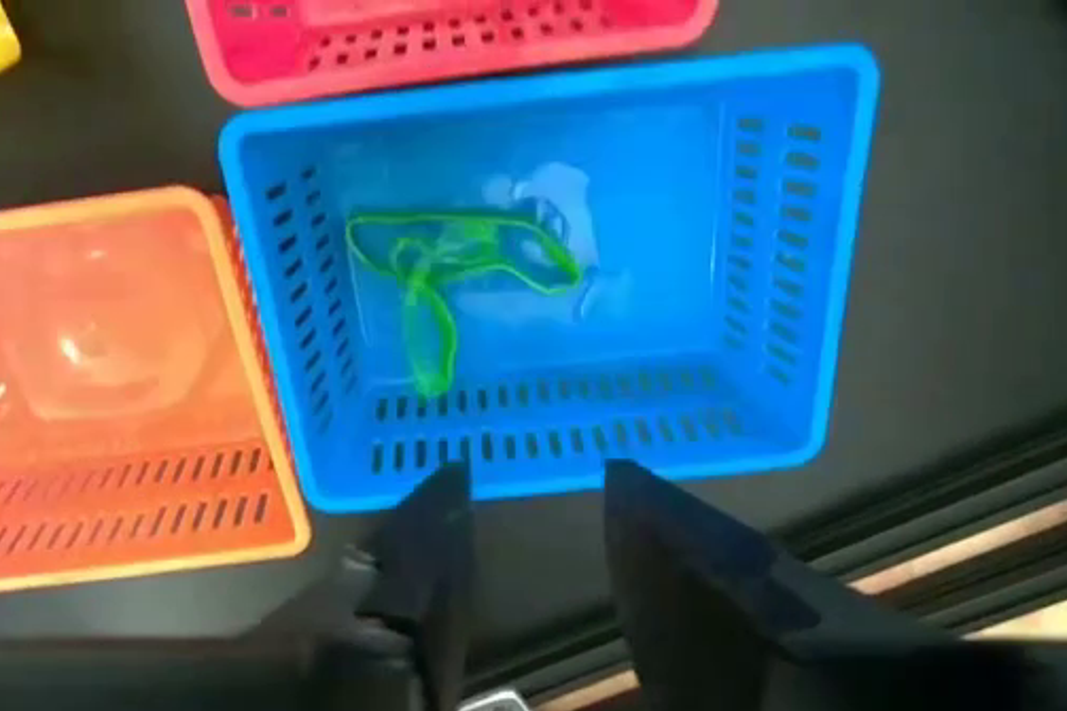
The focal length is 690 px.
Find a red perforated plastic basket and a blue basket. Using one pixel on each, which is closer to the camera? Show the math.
Red perforated plastic basket: at (287, 49), depth ≈ 17.9 cm
Blue basket: at (684, 162), depth ≈ 21.9 cm
Comparison: 17.9 < 21.9
Closer to the camera: red perforated plastic basket
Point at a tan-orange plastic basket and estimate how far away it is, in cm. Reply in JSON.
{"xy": [37, 442], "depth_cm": 25.8}
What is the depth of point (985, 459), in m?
0.27
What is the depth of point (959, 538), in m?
0.27
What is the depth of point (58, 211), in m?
0.17
